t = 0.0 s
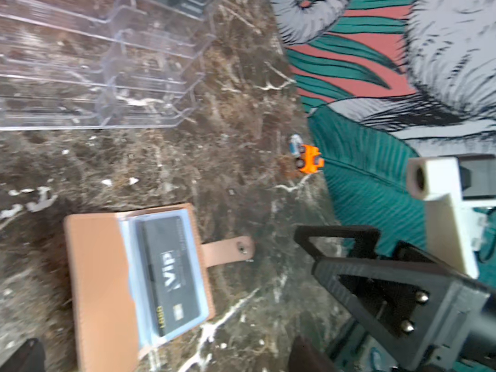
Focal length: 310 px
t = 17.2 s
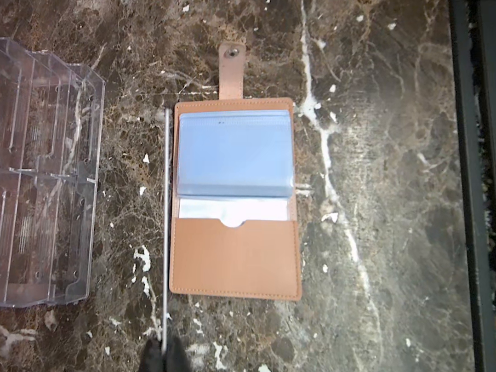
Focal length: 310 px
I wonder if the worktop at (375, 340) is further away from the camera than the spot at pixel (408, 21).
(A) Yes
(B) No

(B)

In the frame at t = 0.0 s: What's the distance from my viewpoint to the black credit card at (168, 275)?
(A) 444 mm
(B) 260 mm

(B)

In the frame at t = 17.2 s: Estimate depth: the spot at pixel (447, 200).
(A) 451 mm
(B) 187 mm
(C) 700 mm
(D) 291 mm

(D)

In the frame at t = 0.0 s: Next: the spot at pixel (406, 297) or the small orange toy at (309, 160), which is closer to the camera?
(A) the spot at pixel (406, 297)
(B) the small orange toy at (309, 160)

(A)

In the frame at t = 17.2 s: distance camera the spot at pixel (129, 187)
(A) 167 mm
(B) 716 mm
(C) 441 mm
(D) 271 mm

(D)

